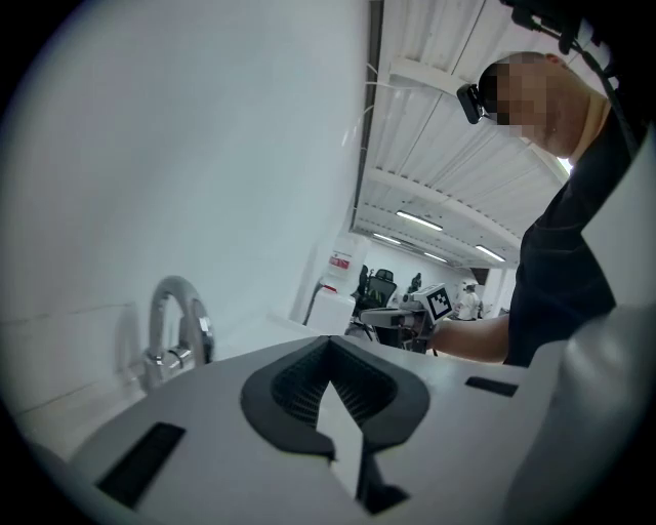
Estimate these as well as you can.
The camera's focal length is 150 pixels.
### Next: point [369, 296] or point [202, 156], which is closer to the camera?
point [202, 156]

### distance from camera to point [210, 176] in centimeters?
23.1 cm

### Could you figure out which of point [453, 178] and point [302, 260] is farther away?
point [453, 178]

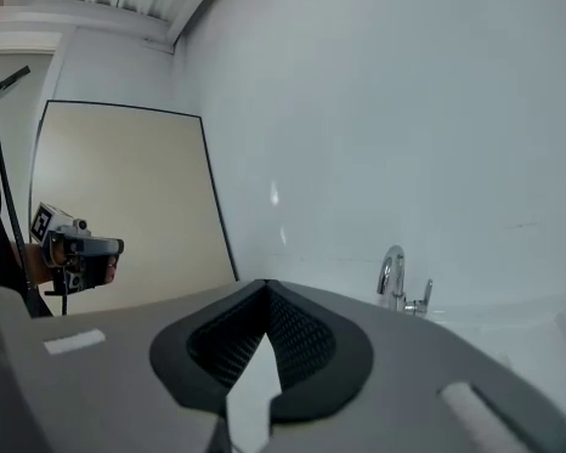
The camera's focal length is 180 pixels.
### Next: point [281, 222] or the faucet at [396, 278], which is closer to the camera?
the faucet at [396, 278]

### distance from camera to point [117, 135] in centimeters?
61.9 cm

### Could you figure out which of point [275, 73] and point [349, 95] is farther away?
point [275, 73]

